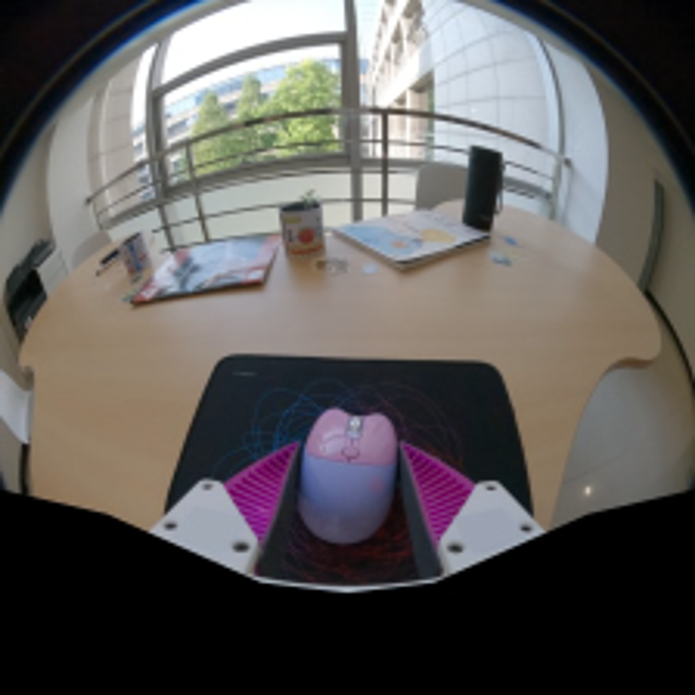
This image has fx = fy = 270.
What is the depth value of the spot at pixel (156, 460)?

It's about 18.9 cm away.

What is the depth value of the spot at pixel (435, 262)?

It's about 42.5 cm away.

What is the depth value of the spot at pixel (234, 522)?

It's about 7.0 cm away.

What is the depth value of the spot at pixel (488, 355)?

It's about 27.3 cm away.

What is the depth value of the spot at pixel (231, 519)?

It's about 7.2 cm away.

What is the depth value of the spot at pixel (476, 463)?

It's about 18.7 cm away.

